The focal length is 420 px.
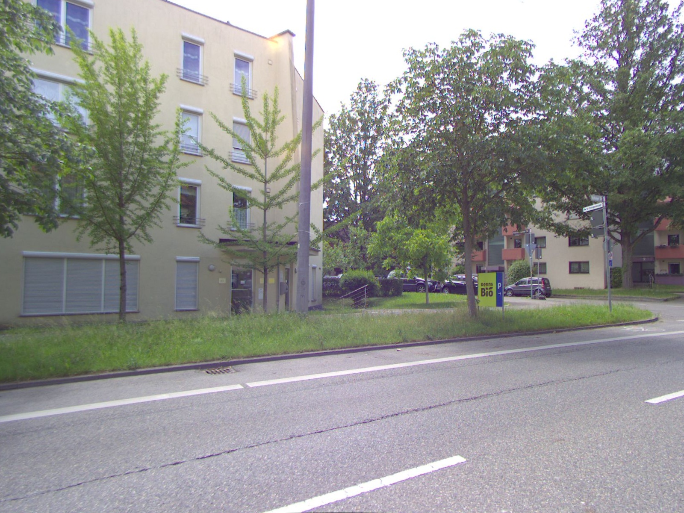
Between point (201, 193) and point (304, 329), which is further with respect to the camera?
point (201, 193)

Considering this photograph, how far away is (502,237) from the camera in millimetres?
49258

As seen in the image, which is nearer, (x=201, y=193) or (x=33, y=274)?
(x=33, y=274)

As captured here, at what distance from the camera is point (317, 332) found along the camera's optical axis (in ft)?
30.1

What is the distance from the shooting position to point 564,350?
8.34 metres

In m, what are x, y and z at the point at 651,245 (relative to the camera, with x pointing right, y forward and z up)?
(31.21, 42.52, 1.07)

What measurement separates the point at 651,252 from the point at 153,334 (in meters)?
48.8

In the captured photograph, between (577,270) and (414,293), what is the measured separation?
25.6 meters

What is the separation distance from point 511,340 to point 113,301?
44.9ft

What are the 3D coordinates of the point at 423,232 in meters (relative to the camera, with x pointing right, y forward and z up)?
(3.57, 18.47, 1.02)

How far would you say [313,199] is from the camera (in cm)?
2583

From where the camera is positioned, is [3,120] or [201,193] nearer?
[3,120]

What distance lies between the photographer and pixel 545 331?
11226mm

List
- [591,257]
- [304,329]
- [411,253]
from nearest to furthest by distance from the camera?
[304,329] → [411,253] → [591,257]

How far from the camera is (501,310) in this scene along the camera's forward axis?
43.5ft

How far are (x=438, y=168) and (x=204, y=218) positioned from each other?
10249 millimetres

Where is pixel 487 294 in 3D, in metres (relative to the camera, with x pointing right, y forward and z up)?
(4.50, 12.99, -1.14)

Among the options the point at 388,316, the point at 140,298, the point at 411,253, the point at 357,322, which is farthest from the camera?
the point at 411,253

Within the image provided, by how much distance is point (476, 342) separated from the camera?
9.46 m

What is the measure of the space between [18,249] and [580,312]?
18539 mm

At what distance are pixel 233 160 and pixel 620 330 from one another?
15264 millimetres

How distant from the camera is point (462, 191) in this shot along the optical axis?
40.7ft

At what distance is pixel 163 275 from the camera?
16.5 m
